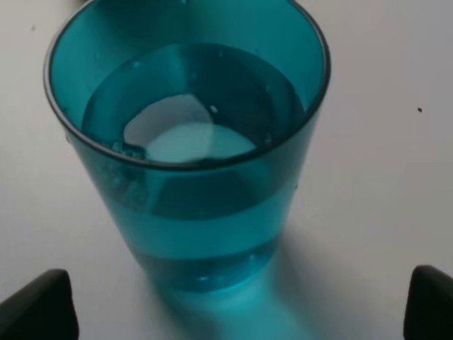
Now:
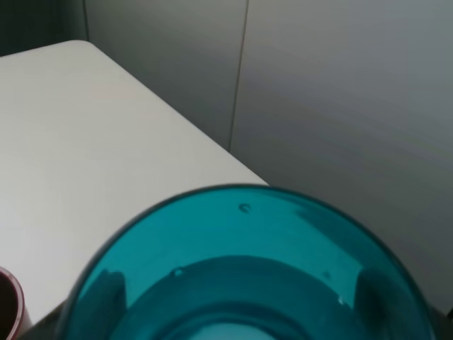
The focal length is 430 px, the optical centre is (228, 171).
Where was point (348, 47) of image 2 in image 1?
out of view
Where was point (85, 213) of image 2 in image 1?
out of view
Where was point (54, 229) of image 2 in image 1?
out of view
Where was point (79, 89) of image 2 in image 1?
out of view
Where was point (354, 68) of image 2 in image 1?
out of view
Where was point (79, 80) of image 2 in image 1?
out of view
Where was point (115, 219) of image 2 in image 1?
out of view
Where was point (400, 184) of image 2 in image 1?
out of view
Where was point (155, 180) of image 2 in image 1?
out of view
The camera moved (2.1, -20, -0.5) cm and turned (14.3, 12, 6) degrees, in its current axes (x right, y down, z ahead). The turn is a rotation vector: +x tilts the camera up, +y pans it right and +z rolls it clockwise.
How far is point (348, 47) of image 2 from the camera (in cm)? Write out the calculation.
Same point in image 1: out of view, so can't triangulate
Depth by eye ≈ 46.5 cm
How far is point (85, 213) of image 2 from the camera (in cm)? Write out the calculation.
Same point in image 1: out of view, so can't triangulate
Depth by eye ≈ 41.1 cm
